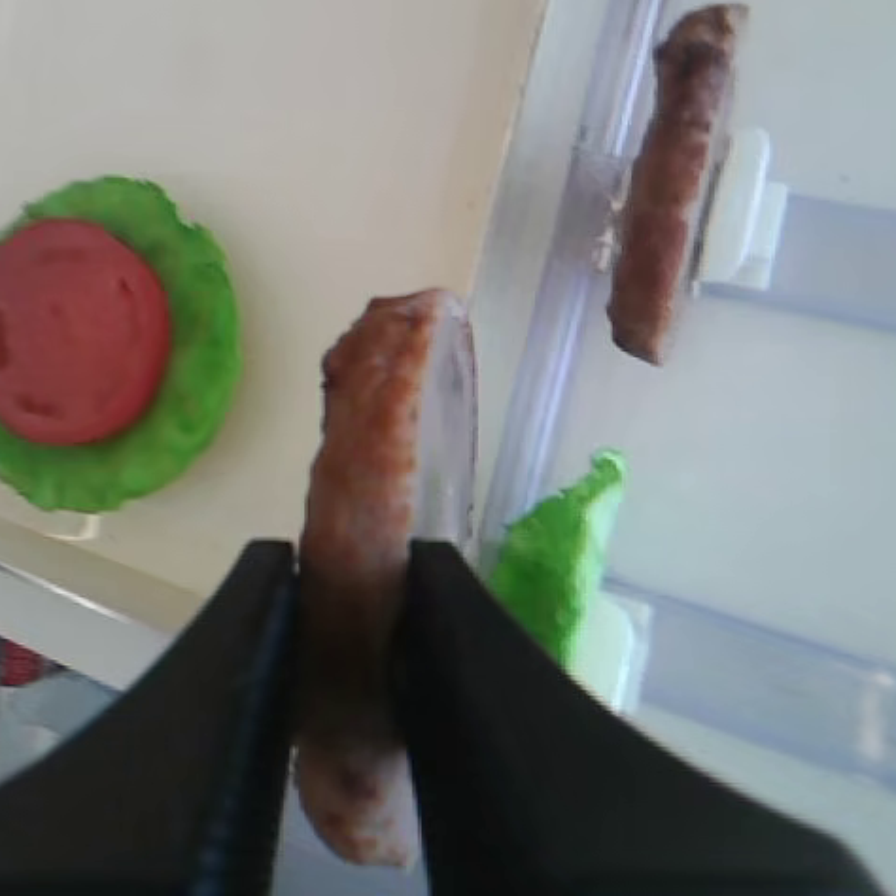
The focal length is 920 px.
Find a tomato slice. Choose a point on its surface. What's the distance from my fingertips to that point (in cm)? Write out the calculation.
Where the fingertips would meet: pixel (348, 601), depth ≈ 12.2 cm
Tomato slice: pixel (67, 310), depth ≈ 33.0 cm
Forward = object depth − fingertip depth = 33.0 − 12.2 = 20.8 cm
Right of the fingertips ≈ -10.1 cm
Down from the fingertips ≈ -6.1 cm
Total distance = √(forward² + right² + down²) = √(20.8² + (-10.1)² + (-6.1)²) = 23.9 cm
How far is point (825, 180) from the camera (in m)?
0.275
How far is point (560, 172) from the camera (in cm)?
30.3
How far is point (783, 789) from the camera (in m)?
0.275
